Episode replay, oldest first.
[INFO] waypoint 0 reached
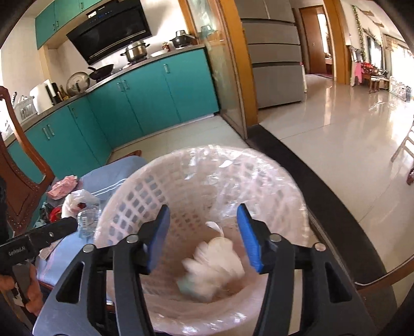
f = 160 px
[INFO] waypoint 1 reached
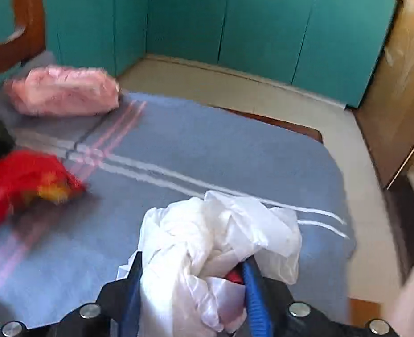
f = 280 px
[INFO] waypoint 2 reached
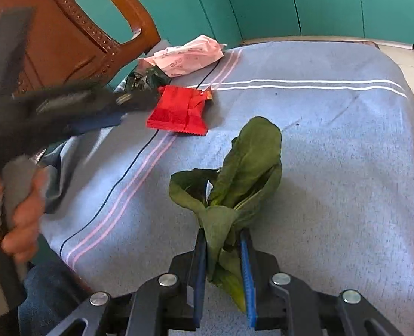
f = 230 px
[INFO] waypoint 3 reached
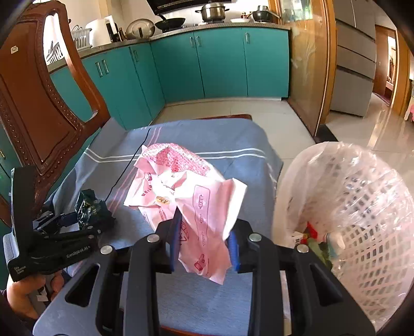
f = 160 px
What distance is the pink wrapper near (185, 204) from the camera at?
10.2 cm.
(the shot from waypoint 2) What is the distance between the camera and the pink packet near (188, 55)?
33.1 cm.
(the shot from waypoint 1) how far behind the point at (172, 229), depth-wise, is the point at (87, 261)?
5.8 cm.
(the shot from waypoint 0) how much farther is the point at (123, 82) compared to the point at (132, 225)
98.0 cm.
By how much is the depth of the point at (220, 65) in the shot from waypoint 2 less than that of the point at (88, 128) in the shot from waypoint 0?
83.8 cm.
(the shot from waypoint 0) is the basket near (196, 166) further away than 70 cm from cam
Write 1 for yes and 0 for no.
0
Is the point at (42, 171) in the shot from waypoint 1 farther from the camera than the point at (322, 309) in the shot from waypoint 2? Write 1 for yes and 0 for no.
1
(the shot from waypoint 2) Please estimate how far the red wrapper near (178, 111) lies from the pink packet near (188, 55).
14.4 cm.
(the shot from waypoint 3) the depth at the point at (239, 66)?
120.2 cm.
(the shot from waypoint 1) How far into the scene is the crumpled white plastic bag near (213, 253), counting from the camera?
10.2 cm.
